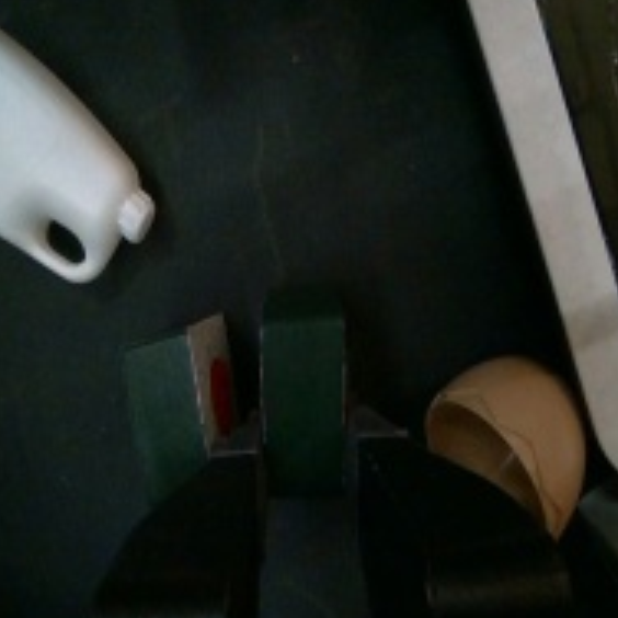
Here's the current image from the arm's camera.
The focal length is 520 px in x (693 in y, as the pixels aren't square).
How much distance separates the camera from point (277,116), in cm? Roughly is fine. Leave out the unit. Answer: 16
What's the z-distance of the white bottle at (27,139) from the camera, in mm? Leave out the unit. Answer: 153
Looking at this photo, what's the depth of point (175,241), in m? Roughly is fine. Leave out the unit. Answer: 0.17
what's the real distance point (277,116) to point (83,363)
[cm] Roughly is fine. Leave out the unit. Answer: 9
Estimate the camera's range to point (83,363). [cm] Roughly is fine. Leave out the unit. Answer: 18
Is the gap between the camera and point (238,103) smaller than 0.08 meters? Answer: no
